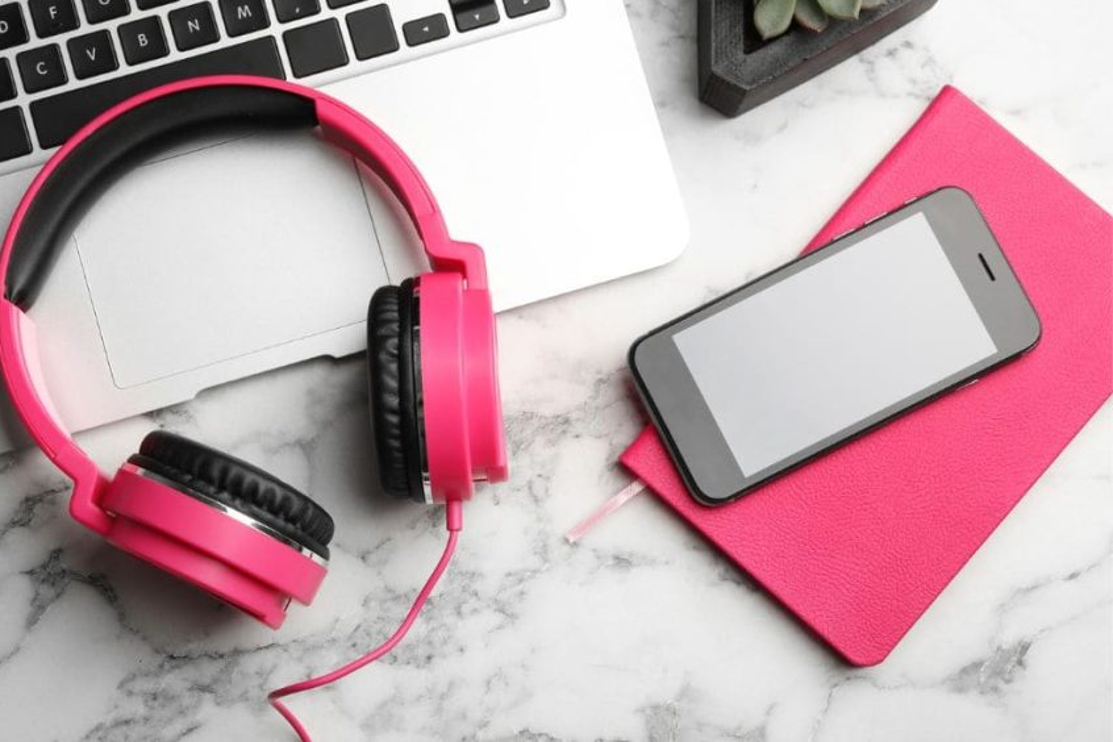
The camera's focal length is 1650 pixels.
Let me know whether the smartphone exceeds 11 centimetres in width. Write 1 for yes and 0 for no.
0
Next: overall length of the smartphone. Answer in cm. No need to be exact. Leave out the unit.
14
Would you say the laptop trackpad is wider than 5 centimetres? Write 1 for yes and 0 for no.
1
